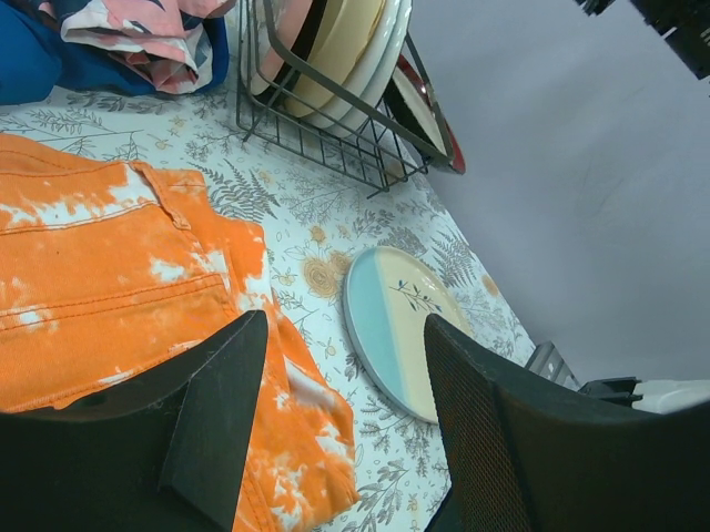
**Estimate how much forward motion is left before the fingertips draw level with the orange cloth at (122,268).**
Approx. 8.3 cm

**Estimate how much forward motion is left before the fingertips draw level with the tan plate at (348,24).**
Approx. 36.5 cm

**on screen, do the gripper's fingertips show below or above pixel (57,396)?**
Above

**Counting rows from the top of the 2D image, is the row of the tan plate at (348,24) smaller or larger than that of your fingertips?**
Smaller

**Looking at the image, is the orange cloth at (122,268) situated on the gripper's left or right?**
Left

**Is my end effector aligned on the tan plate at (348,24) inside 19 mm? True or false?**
False

